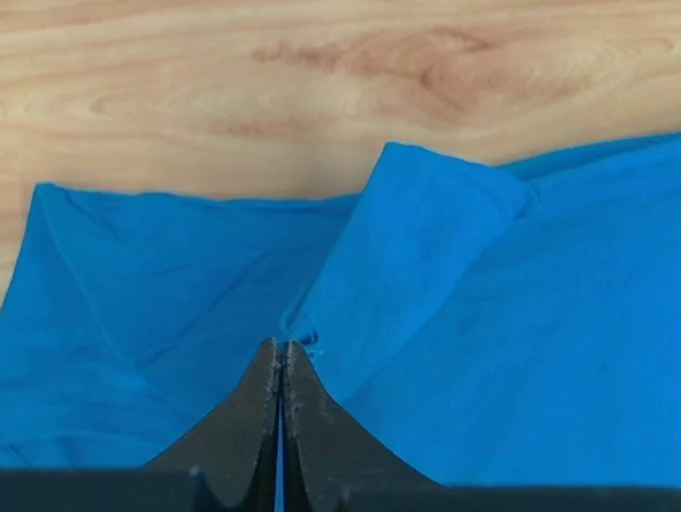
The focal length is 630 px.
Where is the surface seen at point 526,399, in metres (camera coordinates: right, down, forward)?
(0.089, 0.069, 0.308)

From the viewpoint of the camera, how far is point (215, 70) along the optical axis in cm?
31.4

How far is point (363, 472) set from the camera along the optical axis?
78 millimetres

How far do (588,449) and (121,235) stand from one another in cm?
24.4

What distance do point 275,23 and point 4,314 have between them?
7.68 inches

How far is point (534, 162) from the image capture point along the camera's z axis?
0.336m

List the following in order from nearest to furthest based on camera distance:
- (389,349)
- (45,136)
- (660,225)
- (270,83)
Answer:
(389,349), (45,136), (270,83), (660,225)

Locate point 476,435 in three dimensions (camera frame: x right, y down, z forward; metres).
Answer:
(0.063, 0.084, 0.298)

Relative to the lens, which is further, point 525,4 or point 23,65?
point 525,4

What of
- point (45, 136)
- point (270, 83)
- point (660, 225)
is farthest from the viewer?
point (660, 225)

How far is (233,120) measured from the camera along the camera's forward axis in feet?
1.017

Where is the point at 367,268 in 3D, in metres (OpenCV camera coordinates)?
(0.010, 0.005, 0.253)

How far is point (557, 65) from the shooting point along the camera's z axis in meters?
0.355

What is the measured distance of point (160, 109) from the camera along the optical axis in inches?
11.96

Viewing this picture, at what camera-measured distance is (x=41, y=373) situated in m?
0.263

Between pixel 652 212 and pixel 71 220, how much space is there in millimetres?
294

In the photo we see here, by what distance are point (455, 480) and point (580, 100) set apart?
0.691 feet

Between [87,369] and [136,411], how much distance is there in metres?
0.028

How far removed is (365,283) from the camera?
0.253 meters

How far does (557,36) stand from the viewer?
0.359 meters

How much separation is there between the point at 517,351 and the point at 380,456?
24.2 cm
